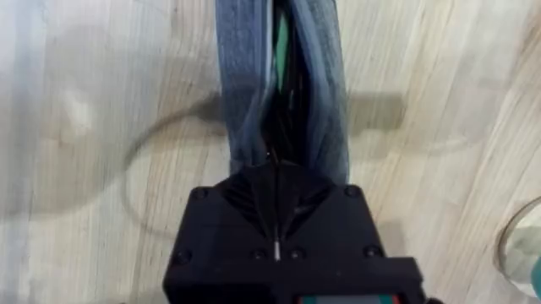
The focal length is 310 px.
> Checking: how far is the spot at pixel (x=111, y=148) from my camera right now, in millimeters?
255 millimeters
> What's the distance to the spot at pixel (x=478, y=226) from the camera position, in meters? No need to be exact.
0.28 meters
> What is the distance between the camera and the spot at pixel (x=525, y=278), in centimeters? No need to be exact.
28 centimeters
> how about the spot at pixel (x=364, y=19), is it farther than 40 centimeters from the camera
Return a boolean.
false
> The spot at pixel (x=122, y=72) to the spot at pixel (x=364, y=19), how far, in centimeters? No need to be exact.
19 centimeters
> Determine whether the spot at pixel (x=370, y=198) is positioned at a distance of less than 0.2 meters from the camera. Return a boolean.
false
